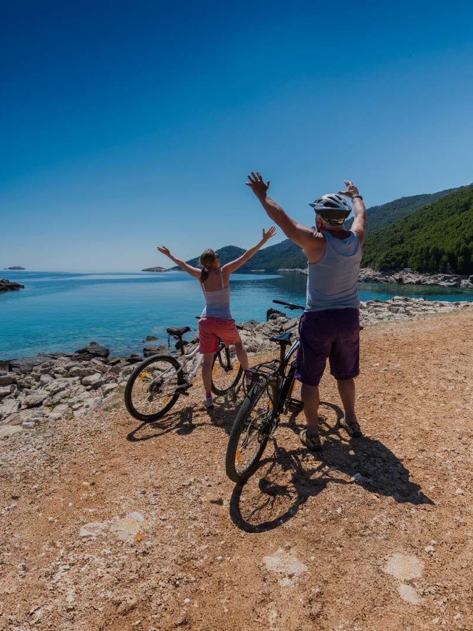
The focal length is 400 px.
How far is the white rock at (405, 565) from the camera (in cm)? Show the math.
Opposite edges: (383, 568), (423, 568)
Actual span ≈ 30.0 cm
Span in the image = 423 − 383 = 40 px
Depth = focal length × actual span / span in the image = 400 × 30.0 / 40 = 300.0 cm
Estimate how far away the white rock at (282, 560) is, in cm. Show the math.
Opposite edges: (263, 557), (307, 570)
Actual span ≈ 35.2 cm
Span in the image = √((307 − 263)² + (570 − 557)²) = 46 px
Depth = focal length × actual span / span in the image = 400 × 35.2 / 46 = 306.1 cm
